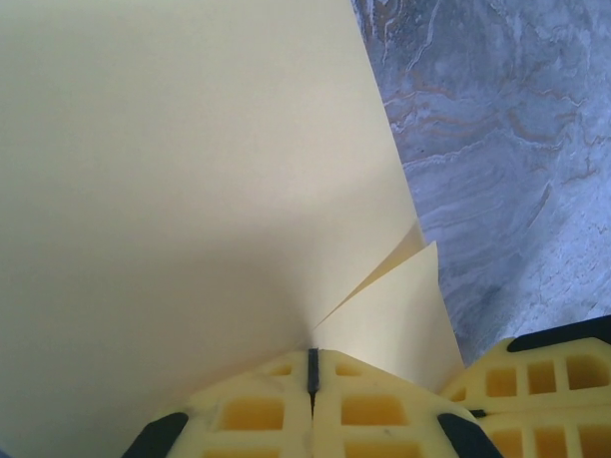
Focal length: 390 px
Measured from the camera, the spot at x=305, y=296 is 3.5 in away.
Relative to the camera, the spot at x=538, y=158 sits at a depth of 6.1 in.
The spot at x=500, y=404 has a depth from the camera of 4.5 in.
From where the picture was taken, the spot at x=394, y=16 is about 3.8 in away.
